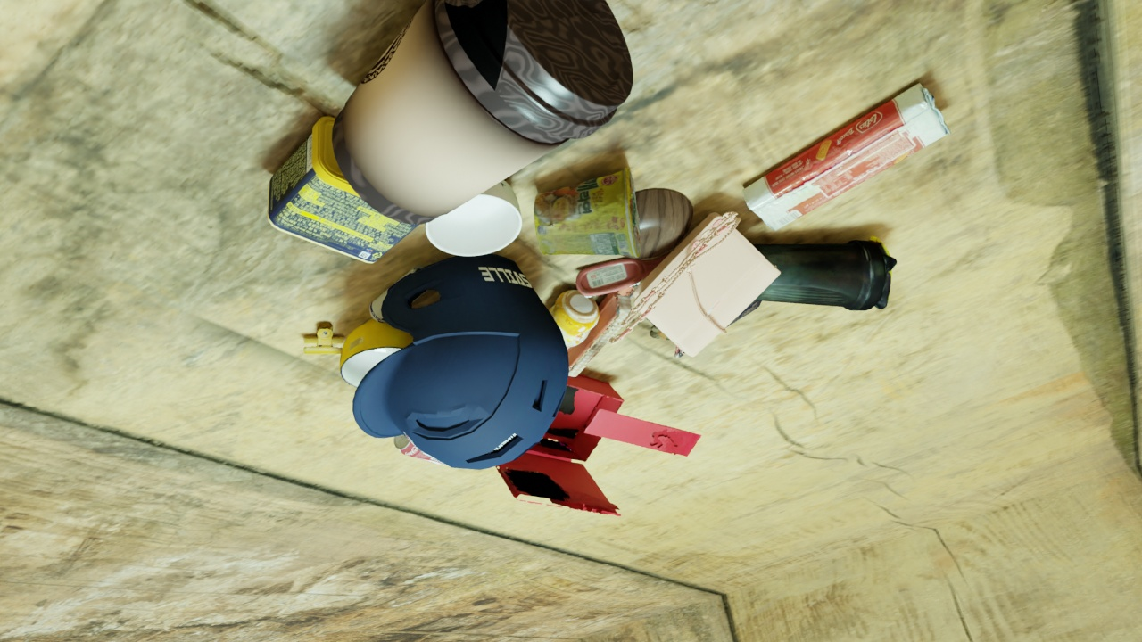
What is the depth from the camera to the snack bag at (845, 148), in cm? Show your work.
Opposite edges: (752, 211), (936, 106)
Real size parallel to the image plane ≈ 24.2 cm
Size in the image = sqrt((936 - 752)^2 + (211 - 106)^2) = 212 px
Focal length ≈ 820 px
Distance from the camera = focal length * real size / size in the image = 820 * 24.2 / 212 = 93.6 cm
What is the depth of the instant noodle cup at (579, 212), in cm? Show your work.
Opposite edges: (534, 213), (636, 213)
Real size parallel to the image plane ≈ 11.4 cm
Size in the image = 636 - 534 = 102 px
Distance from the camera = focal length * real size / size in the image = 820 * 11.4 / 102 = 91.6 cm
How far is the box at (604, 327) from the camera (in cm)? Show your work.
Opposite edges: (633, 287), (569, 376)
Real size parallel to the image plane ≈ 15.3 cm
Size in the image = sqrt((633 - 569)^2 + (376 - 287)^2) = 110 px
Distance from the camera = focal length * real size / size in the image = 820 * 15.3 / 110 = 114.1 cm
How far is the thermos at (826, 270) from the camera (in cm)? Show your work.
Opposite edges: (758, 297), (889, 292)
Real size parallel to the image plane ≈ 17.4 cm
Size in the image = sqrt((889 - 758)^2 + (297 - 292)^2) = 131 px
Distance from the camera = focal length * real size / size in the image = 820 * 17.4 / 131 = 108.9 cm
